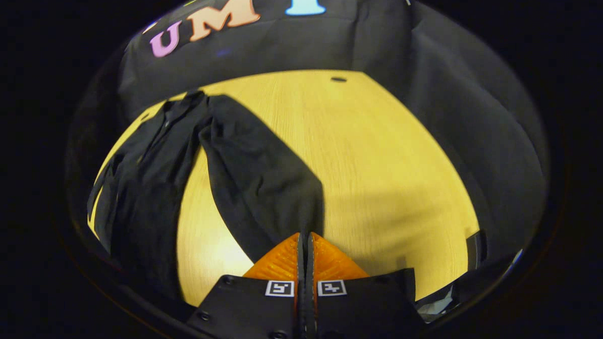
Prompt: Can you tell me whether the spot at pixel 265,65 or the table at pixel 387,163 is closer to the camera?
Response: table at pixel 387,163

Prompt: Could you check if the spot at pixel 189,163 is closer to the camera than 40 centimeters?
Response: Yes.

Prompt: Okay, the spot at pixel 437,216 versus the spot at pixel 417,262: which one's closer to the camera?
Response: spot at pixel 417,262

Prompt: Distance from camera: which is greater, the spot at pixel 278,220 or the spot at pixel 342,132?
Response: spot at pixel 342,132

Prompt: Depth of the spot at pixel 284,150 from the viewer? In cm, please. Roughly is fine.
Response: 26

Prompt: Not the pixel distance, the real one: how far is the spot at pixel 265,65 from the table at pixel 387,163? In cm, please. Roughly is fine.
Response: 73

